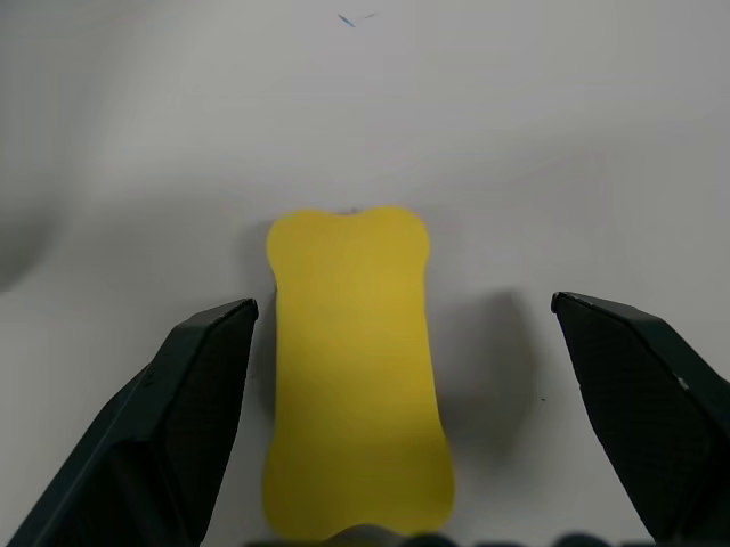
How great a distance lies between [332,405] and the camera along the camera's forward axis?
0.087 m

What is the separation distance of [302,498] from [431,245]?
6.3 cm

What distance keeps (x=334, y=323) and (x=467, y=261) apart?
1.52 inches

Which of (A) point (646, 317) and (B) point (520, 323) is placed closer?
(A) point (646, 317)

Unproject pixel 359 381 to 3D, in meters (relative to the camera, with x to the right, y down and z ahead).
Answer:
(0.000, 0.021, 0.089)

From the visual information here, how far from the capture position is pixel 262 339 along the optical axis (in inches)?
4.12

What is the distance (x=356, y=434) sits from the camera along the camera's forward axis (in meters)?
0.085

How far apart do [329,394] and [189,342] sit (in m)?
0.029

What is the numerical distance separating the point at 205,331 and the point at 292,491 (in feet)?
0.111

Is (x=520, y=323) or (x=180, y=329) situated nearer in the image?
(x=180, y=329)

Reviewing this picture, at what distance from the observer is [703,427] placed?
0.060 metres

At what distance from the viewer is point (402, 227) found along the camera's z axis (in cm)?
10.1

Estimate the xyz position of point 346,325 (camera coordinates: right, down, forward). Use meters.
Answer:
(-0.003, 0.011, 0.093)

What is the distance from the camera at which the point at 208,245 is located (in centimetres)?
11.0

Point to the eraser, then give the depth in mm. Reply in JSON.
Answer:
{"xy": [354, 366], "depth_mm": 90}

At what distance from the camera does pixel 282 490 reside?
8.2cm

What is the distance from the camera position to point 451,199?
117 mm
